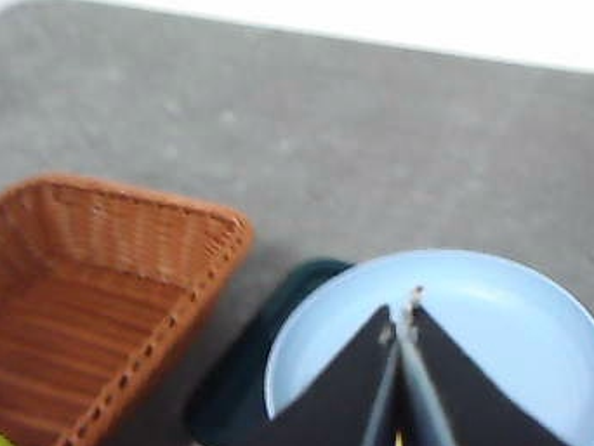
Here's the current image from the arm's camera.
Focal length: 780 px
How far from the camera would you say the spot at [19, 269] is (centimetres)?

57.8 cm

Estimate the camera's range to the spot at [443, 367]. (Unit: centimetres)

10.5 cm

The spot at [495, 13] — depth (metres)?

0.764 m

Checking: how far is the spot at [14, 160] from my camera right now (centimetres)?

73.0 cm

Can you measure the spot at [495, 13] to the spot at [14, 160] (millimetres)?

474 mm

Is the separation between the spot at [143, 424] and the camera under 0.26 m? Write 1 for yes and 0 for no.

0

